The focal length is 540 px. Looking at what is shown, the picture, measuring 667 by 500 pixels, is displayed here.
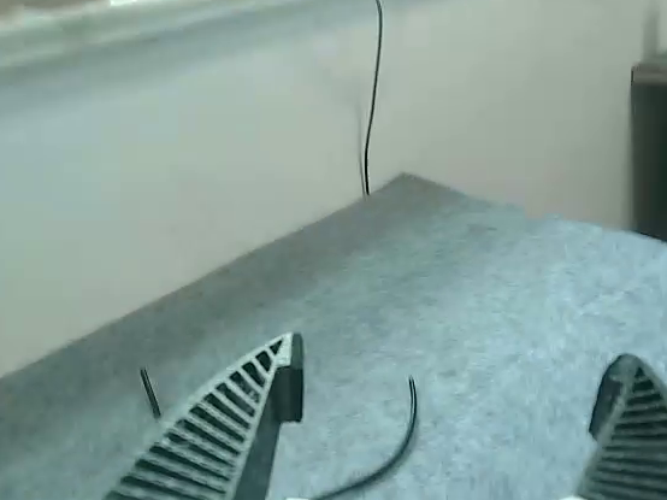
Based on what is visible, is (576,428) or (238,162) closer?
(576,428)

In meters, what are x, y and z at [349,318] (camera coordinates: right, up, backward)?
(0.013, -0.054, -0.428)

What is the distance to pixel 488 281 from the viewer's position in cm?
43.9

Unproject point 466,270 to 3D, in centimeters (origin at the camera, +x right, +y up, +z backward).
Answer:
(11.2, -1.7, -45.6)

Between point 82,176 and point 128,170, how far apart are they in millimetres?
36

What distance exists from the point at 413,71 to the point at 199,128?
0.26 meters

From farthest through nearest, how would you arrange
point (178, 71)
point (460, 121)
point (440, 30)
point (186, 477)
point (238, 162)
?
point (460, 121) → point (440, 30) → point (238, 162) → point (178, 71) → point (186, 477)

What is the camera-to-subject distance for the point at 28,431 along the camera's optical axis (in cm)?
38.7

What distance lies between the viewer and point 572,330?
37.1cm

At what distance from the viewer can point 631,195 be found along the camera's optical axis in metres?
1.04

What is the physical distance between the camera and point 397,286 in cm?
45.5

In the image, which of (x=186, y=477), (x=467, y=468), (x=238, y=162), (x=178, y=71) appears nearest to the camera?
(x=186, y=477)

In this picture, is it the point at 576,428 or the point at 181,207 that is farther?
the point at 181,207

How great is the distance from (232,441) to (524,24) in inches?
28.97

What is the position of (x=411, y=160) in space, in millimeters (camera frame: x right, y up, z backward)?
(95, 109, -660)

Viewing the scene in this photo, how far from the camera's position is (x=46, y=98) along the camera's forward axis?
1.345ft

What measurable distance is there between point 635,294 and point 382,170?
320mm

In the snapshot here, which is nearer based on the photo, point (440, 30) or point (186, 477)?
point (186, 477)

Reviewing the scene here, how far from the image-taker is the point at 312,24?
1.703ft

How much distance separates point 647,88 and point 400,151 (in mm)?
581

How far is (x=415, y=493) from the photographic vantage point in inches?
11.37

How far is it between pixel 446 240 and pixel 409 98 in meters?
0.21

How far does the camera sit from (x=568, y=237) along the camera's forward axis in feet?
1.54
